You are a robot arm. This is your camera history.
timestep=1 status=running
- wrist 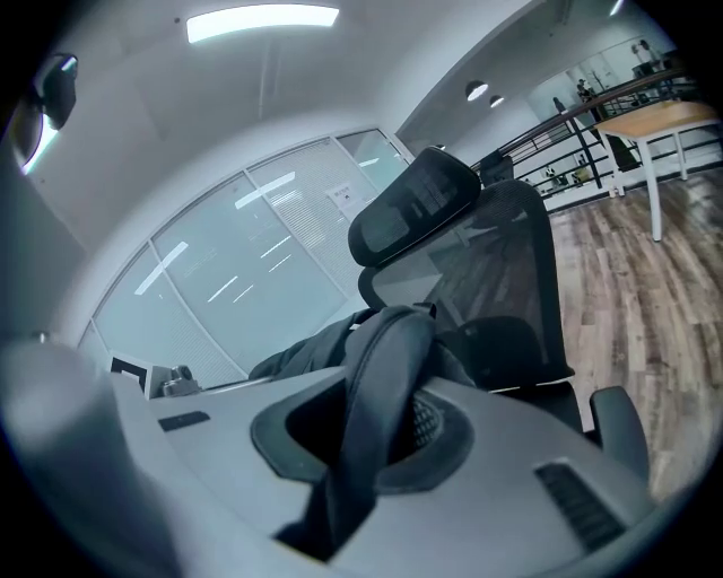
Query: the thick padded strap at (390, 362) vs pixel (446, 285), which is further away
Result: Pixel (446, 285).
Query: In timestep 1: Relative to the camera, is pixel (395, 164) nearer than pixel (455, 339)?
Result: No.
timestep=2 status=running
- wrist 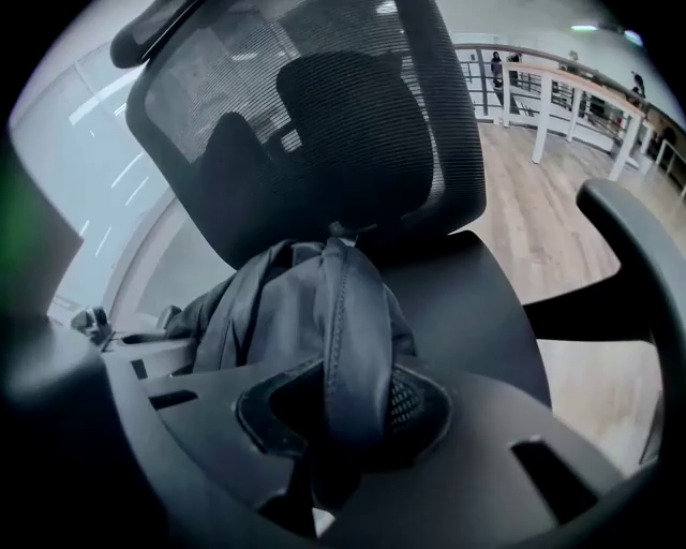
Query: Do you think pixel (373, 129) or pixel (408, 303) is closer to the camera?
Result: Pixel (373, 129).
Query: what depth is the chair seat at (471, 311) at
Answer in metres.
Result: 0.19 meters.
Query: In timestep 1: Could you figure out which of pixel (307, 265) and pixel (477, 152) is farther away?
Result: Pixel (477, 152).
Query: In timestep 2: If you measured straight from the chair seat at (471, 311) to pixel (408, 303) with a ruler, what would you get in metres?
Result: 0.09 meters.
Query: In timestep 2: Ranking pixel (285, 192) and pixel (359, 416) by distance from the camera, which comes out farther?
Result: Pixel (285, 192).
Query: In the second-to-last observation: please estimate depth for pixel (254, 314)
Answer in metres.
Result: 1.20 meters.
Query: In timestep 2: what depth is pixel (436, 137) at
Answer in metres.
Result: 0.13 meters.
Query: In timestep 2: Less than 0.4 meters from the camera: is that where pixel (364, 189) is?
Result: Yes.
